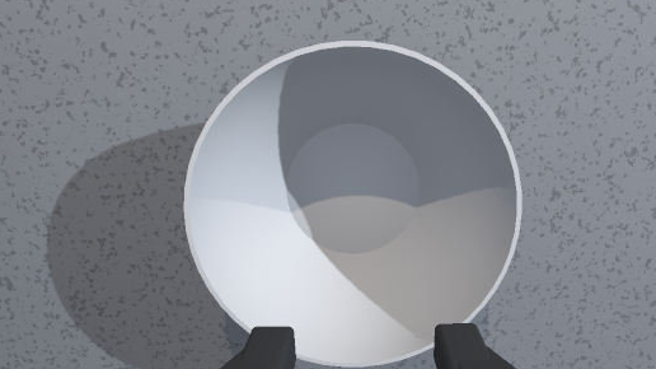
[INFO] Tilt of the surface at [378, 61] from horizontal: 71 degrees
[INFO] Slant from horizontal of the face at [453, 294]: 69 degrees
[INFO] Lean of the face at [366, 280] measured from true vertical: 37 degrees
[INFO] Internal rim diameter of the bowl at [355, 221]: 133 mm
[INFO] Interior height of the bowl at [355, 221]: 57 mm
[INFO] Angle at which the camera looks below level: 78 degrees
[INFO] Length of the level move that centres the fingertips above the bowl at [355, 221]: 9 mm
